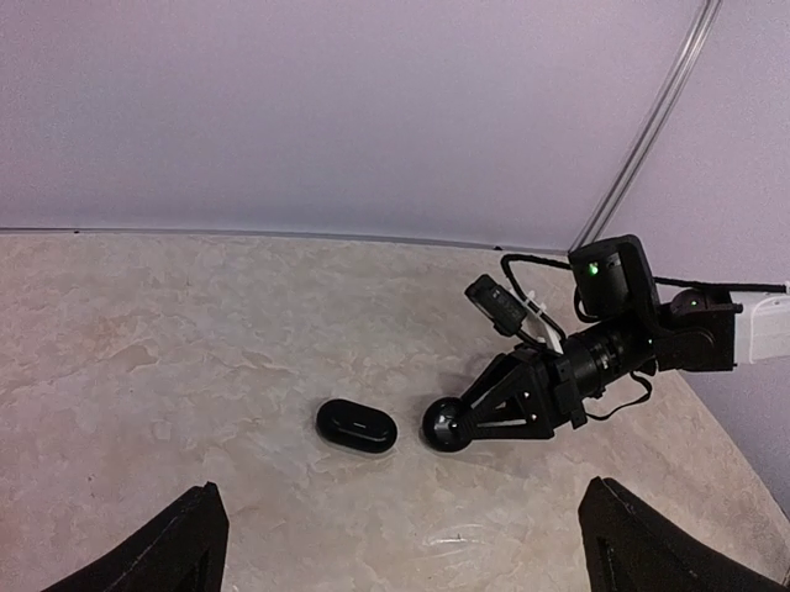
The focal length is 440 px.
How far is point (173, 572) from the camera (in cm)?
7.3
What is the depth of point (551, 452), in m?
0.411
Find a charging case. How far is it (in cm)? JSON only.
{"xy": [356, 424], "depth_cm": 33.4}
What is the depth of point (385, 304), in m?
0.512
